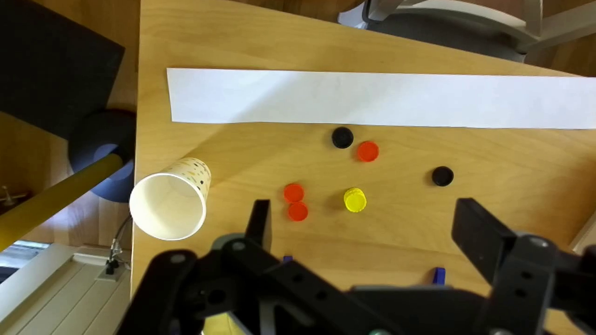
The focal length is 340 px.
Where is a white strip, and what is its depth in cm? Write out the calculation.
Location: (216, 96)
Edges: (381, 125), (382, 73)
Size in pixels = √((382 − 381)² + (125 − 73)²) = 52 px
True size ≈ 7.2 cm
Depth = focal length × true size ÷ size in pixels = 340 × 7.2 ÷ 52 = 47.1 cm
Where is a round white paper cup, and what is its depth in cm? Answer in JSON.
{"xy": [168, 196], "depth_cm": 49.9}
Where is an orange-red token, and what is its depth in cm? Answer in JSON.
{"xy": [369, 148], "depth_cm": 50.4}
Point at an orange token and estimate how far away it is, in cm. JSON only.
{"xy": [292, 191], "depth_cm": 52.5}
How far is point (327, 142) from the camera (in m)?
0.506
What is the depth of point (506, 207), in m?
0.552
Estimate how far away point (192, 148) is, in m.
0.503
